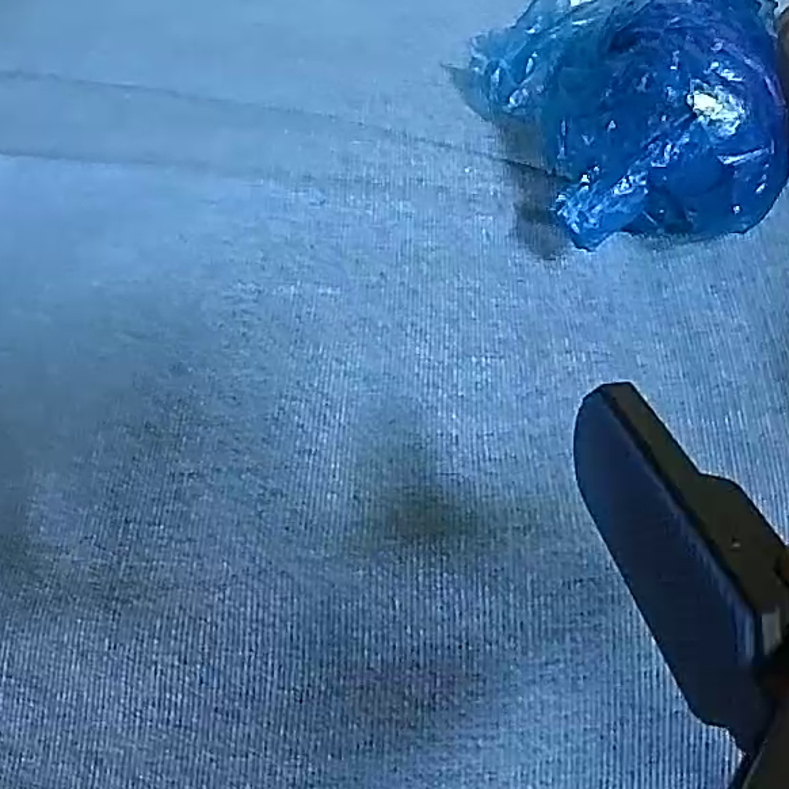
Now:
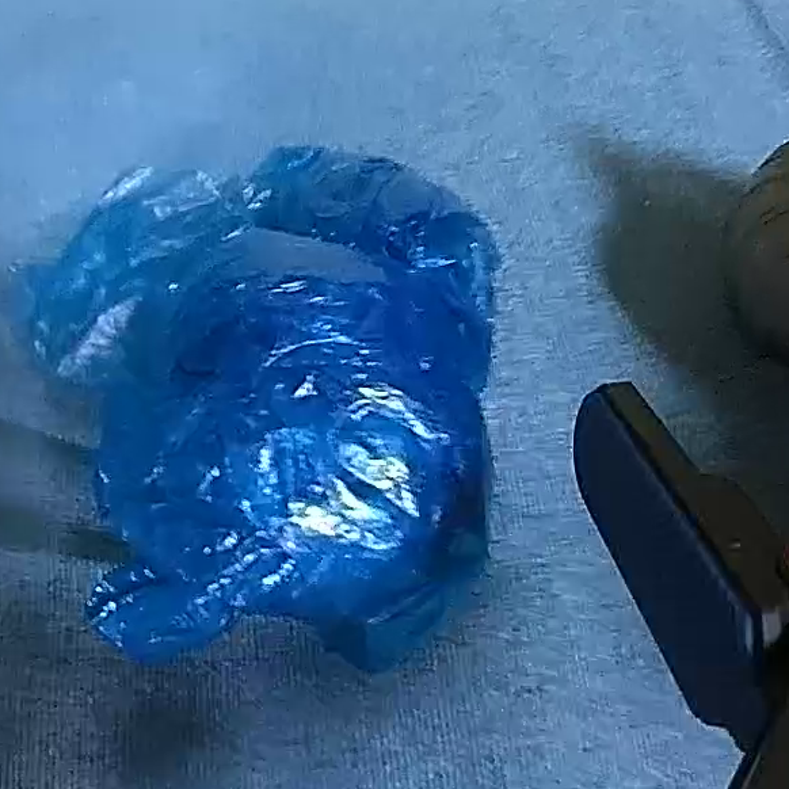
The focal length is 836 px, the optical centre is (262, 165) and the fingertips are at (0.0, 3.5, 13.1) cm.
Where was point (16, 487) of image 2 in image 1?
[477, 184]
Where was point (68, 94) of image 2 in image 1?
out of view
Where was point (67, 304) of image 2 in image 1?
[514, 62]
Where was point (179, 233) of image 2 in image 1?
[584, 16]
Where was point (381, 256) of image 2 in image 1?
[715, 5]
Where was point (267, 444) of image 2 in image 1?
[674, 60]
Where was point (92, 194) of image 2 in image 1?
[510, 14]
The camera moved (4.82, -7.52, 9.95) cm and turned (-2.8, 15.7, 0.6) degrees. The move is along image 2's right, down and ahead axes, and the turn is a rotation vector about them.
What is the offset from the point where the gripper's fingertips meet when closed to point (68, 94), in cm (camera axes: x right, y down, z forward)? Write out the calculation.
Same point in image 1: out of view, so can't triangulate
Depth ≈ 23.7 cm
Right of the camera = (x − centre x) × depth ÷ focal length = (68 − 262) × 23.7 ÷ 836 = -5.5 cm
Down from the camera = (y − centre y) × depth ÷ focal length = (94 − 165) × 23.7 ÷ 836 = -2.0 cm
Offset = (right, down, depth) − fingertips = (-5.5, -2.0, 23.7) − (0.0, 3.5, 13.1) = (-5.5, -5.5, 10.6) cm
Between the fingers? no
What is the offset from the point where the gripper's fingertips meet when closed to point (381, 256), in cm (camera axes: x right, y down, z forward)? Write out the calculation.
Same point in image 1: (715, 5)
Lens distortion: too large to triangulate
Depth ≈ 14.3 cm
Right of the camera = (x − centre x) × depth ÷ focal length = (381 − 262) × 14.3 ÷ 836 = 2.0 cm
Down from the camera = (y − centre y) × depth ÷ focal length = (256 − 165) × 14.3 ÷ 836 = 1.6 cm
Offset = (right, down, depth) − fingertips = (2.0, 1.6, 14.3) − (0.0, 3.5, 13.1) = (2.0, -1.9, 1.2) cm
Between the fingers? no
